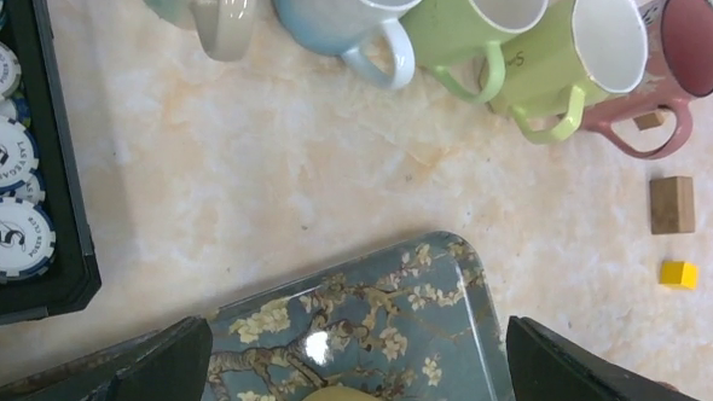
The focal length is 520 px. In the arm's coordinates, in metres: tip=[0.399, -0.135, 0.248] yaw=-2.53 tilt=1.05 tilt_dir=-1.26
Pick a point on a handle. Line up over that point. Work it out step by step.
Handle: at (392, 81)
Going straight down, the gripper lands at: (202, 323)
Gap right in the image ~ 0.103 m
Gap up in the image ~ 0.160 m
Image right, in the arm's axes = (cos(yaw), sin(yaw)) = (cos(-2.53), sin(-2.53)) = (-0.819, -0.574)
Image up, in the arm's axes = (-sin(yaw), cos(yaw)) = (0.574, -0.819)
Move = gap right * image right + gap up * image up = 0.103 * (-0.819, -0.574) + 0.160 * (0.574, -0.819) = (0.007, -0.190) m
New position = tip + move = (0.399, -0.135) + (0.007, -0.190) = (0.406, -0.325) m
Distance to move = sqrt(0.007**2 + (-0.190)**2) = 0.190 m
Already lined up (within 0.02 m)? 0.190 >= 0.02, so no
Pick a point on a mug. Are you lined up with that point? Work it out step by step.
Mug: at (338, 9)
Going straight down, the gripper lands at: (202, 323)
Gap right in the image ~ 0.061 m
Gap up in the image ~ 0.194 m
Image right, in the arm's axes = (cos(yaw), sin(yaw)) = (cos(-2.53), sin(-2.53)) = (-0.819, -0.574)
Image up, in the arm's axes = (-sin(yaw), cos(yaw)) = (0.574, -0.819)
Move = gap right * image right + gap up * image up = 0.061 * (-0.819, -0.574) + 0.194 * (0.574, -0.819) = (0.061, -0.194) m
New position = tip + move = (0.399, -0.135) + (0.061, -0.194) = (0.460, -0.329) m
Distance to move = sqrt(0.061**2 + (-0.194)**2) = 0.203 m
Lined up (within 0.02 m)? 0.203 >= 0.02, so no
